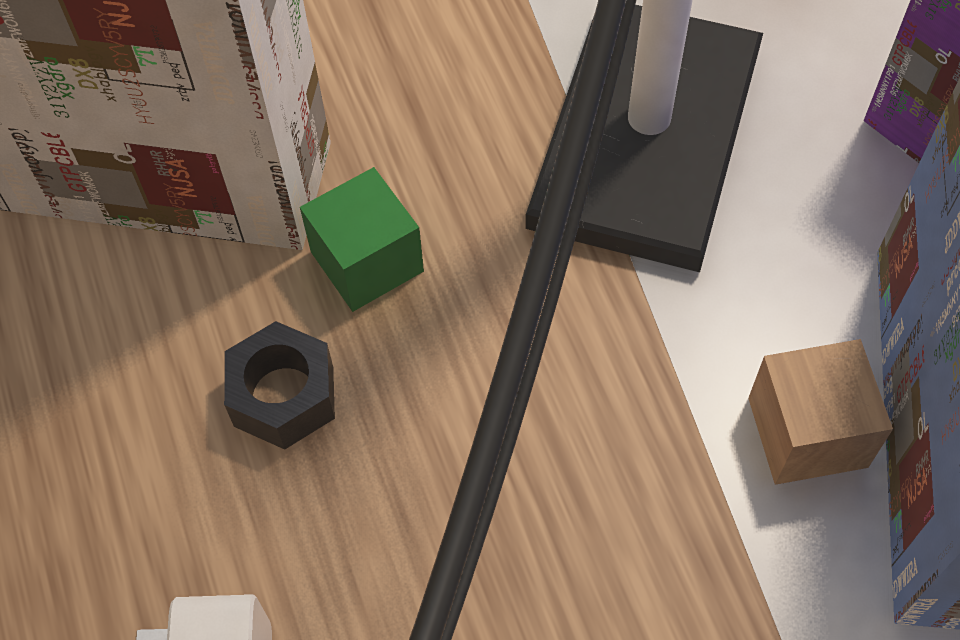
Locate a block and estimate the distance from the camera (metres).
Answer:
(363, 238), 0.512 metres

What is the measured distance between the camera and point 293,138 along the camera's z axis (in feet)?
1.669

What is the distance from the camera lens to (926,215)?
1.549ft

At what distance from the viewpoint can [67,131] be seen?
0.499 metres

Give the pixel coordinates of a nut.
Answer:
[266, 359]

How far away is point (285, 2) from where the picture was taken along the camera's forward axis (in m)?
0.471

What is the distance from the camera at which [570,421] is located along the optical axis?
512mm

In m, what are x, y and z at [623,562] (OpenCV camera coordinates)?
(0.052, 0.087, 0.485)

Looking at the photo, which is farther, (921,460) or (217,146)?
(217,146)

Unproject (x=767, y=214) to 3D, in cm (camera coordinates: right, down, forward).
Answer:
(11.8, -4.3, 55.3)

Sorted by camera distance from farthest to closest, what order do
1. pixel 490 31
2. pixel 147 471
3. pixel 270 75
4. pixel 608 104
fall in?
pixel 490 31, pixel 147 471, pixel 270 75, pixel 608 104

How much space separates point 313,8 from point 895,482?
32.5 cm

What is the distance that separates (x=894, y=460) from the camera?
0.489 metres

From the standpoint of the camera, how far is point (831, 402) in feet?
1.555

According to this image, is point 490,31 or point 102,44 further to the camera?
point 490,31

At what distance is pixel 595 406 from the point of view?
51.4 cm

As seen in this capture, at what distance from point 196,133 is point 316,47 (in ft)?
0.423

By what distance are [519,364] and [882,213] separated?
28.7cm

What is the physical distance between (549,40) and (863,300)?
0.180 metres
